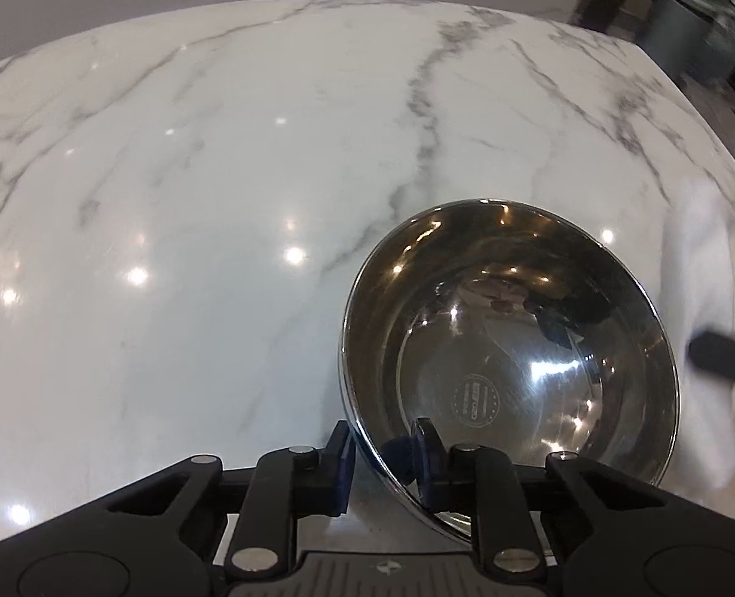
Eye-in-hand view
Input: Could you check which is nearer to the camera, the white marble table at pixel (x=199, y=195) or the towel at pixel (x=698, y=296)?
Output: That would be the towel.
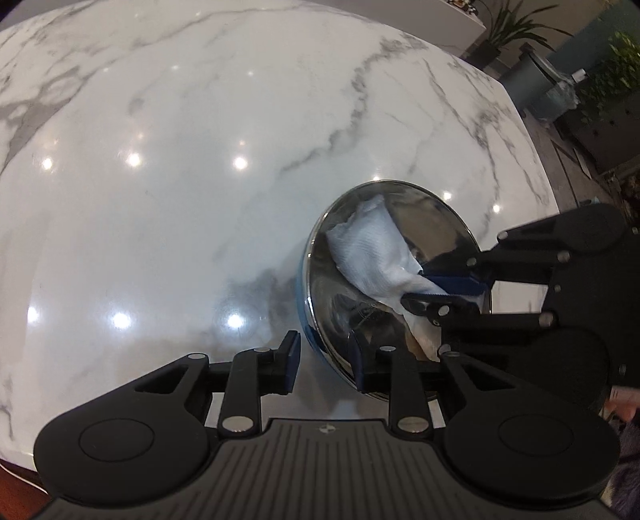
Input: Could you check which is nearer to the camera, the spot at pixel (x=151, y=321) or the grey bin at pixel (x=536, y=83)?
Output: That would be the spot at pixel (x=151, y=321).
